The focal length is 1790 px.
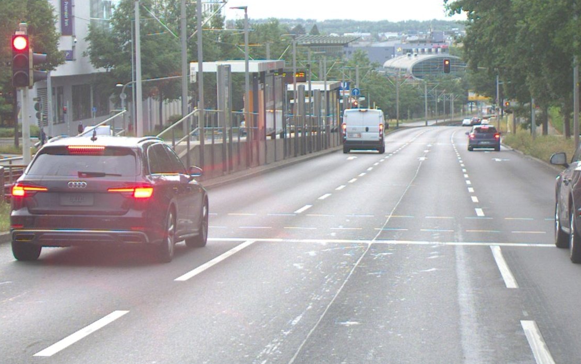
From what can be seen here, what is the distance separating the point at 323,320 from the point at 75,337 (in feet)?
7.52

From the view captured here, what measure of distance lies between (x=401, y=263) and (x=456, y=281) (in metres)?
2.33

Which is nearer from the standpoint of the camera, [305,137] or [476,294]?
[476,294]

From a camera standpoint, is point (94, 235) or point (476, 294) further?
point (94, 235)

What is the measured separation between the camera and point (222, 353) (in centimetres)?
1221

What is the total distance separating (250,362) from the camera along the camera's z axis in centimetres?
1168

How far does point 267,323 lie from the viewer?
14166 millimetres

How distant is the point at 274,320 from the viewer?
14.2m

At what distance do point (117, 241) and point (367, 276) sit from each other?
2.74 metres

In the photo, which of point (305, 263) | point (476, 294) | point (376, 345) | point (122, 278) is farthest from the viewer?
point (305, 263)

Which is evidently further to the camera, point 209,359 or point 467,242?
point 467,242

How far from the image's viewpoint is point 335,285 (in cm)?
1772

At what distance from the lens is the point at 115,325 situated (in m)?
13.8

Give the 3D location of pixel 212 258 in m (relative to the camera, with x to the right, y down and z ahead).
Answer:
(-0.92, 0.89, 20.94)

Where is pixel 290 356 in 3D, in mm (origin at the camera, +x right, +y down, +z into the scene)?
(-2, 1186, 12261)

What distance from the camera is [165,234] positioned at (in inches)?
769

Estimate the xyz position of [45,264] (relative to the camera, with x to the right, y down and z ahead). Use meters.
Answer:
(-2.68, 0.90, 19.55)

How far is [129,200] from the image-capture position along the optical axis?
1931 centimetres

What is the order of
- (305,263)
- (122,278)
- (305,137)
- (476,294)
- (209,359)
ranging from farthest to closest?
(305,137) → (305,263) → (122,278) → (476,294) → (209,359)

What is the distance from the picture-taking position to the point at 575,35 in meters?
57.7

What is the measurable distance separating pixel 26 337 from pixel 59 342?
1.01ft

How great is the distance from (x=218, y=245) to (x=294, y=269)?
3608mm

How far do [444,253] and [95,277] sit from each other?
576 cm
